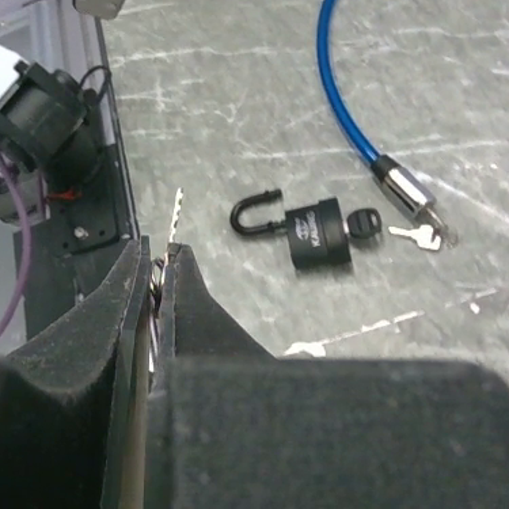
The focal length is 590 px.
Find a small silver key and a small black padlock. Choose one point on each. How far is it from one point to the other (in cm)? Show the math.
Small silver key: pixel (426, 238), depth ≈ 49.0 cm
Small black padlock: pixel (315, 230), depth ≈ 49.8 cm
Gap across the image ≈ 9.2 cm
Depth gap = 49.8 − 49.0 = 0.8 cm
Total distance = √(gap across the image² + depth gap²) = √(9.2² + 0.8²) = 9.2 cm
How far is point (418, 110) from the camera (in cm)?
55.1
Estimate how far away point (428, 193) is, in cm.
48.9
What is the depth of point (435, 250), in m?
0.485
